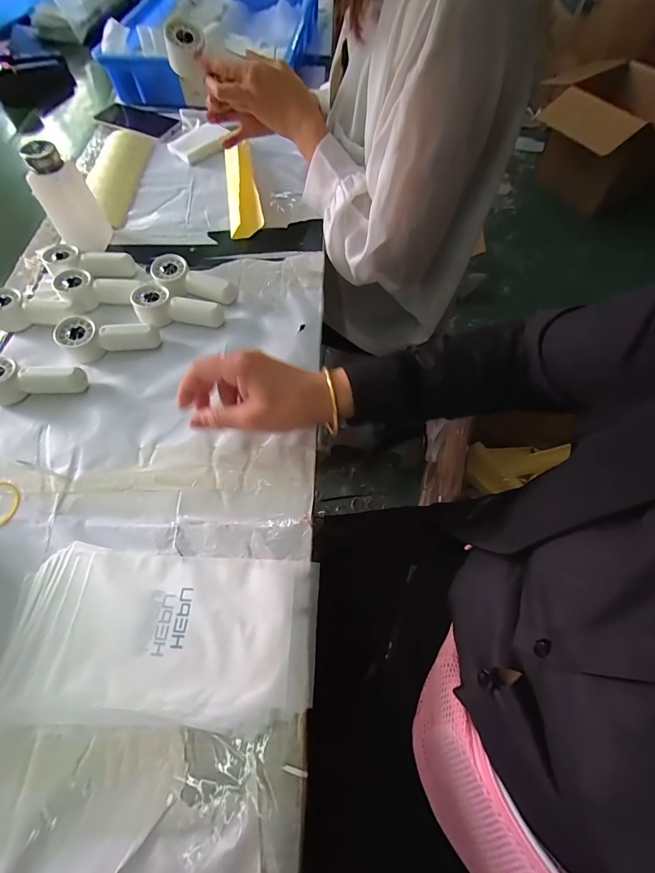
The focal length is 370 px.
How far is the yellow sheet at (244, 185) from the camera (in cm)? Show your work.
Edge pixels: (240, 143), (247, 239)
True size ~ 15.4 cm
Size in pixels = sqrt((247 - 240)**2 + (239 - 143)**2) = 96 px
Depth = focal length * true size / size in pixels = 370 * 15.4 / 96 = 59.4 cm
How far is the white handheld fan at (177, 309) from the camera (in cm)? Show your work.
Edge pixels: (130, 296), (221, 326)
True size ~ 12.1 cm
Size in pixels = sqrt((221 - 130)**2 + (326 - 296)**2) = 96 px
Depth = focal length * true size / size in pixels = 370 * 12.1 / 96 = 46.6 cm
